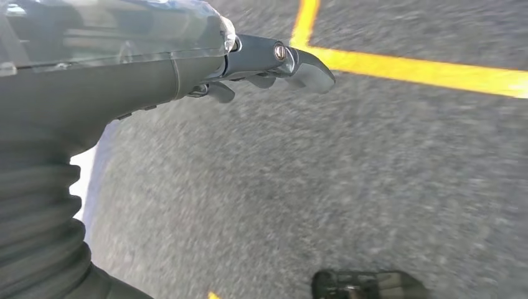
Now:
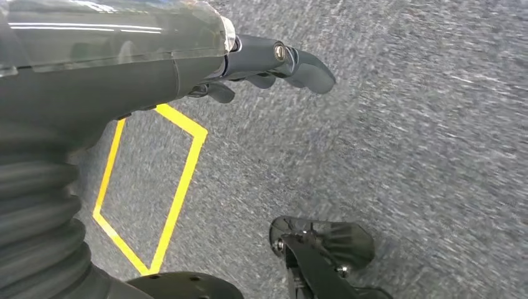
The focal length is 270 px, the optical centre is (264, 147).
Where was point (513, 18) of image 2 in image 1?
out of view
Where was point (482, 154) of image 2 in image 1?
out of view
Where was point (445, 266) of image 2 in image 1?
out of view
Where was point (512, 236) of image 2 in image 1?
out of view
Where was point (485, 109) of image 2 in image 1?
out of view
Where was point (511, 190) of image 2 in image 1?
out of view
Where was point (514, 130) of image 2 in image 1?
out of view
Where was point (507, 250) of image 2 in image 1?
out of view
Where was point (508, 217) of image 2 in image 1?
out of view
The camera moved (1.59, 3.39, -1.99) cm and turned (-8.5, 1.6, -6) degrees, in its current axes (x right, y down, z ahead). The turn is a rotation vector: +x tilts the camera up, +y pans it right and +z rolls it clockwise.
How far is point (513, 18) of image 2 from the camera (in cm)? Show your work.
Same point in image 1: out of view, so can't triangulate
Estimated depth ≈ 17.1 cm
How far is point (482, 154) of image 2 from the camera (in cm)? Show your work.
Same point in image 1: out of view, so can't triangulate
Estimated depth ≈ 18.1 cm
